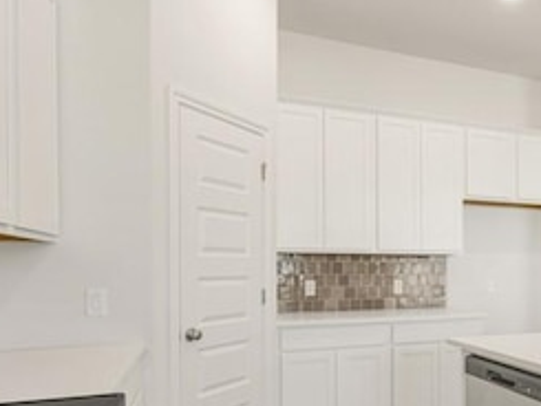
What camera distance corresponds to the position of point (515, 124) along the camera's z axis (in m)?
4.51

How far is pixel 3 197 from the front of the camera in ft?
6.66

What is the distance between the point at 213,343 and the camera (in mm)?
2853

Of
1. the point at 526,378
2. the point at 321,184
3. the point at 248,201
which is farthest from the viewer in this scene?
the point at 321,184

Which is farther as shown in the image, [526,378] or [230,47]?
[230,47]

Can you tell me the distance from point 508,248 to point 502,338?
2373 millimetres

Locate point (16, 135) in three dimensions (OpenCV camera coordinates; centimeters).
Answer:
(-83, -22, 222)

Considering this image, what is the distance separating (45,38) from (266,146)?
1.17 metres

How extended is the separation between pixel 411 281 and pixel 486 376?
222cm

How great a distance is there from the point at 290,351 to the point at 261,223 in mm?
882

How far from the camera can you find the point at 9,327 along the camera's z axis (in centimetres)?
262

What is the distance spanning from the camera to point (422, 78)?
14.5 ft

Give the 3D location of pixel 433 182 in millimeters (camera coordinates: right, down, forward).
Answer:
(1285, -165, 3934)

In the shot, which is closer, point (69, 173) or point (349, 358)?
point (69, 173)

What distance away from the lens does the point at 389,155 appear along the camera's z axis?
389cm

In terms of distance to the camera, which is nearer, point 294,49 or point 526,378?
point 526,378

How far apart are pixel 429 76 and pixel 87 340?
130 inches

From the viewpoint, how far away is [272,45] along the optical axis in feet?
11.2

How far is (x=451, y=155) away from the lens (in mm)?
3981

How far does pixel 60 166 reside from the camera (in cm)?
272

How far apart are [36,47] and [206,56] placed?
2.65ft

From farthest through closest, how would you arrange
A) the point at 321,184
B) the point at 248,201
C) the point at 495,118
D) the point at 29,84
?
the point at 495,118
the point at 321,184
the point at 248,201
the point at 29,84

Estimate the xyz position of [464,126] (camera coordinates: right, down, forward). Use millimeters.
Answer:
(1561, -611, 4012)
